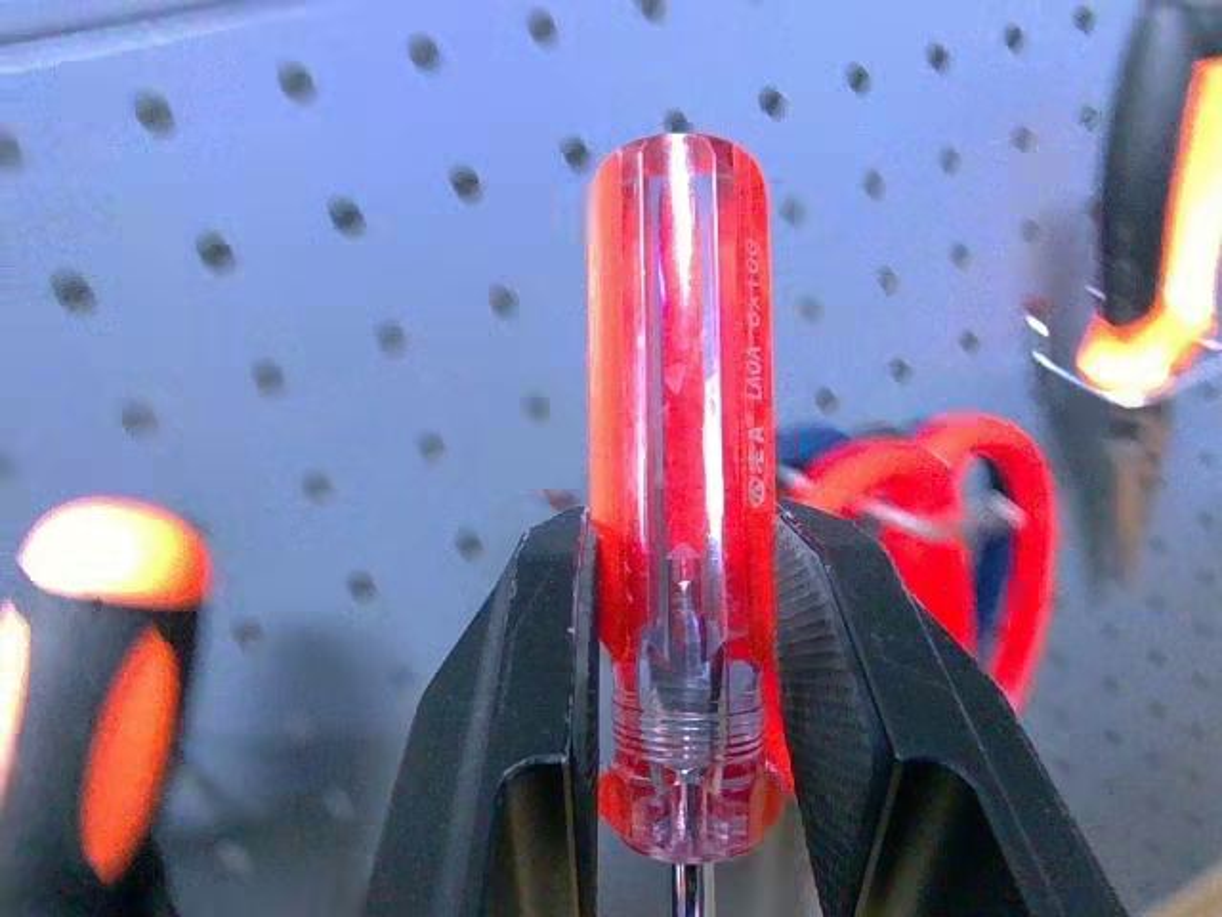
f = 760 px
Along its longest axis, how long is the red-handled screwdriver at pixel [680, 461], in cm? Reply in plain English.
Measured along its longest side, the red-handled screwdriver at pixel [680, 461] is about 9.0 centimetres.

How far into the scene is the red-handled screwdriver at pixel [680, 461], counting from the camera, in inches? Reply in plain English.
The distance from the camera to the red-handled screwdriver at pixel [680, 461] is 3.6 inches.

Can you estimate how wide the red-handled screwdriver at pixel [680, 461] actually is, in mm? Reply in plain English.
The span of the red-handled screwdriver at pixel [680, 461] from edge to edge is 23 millimetres.

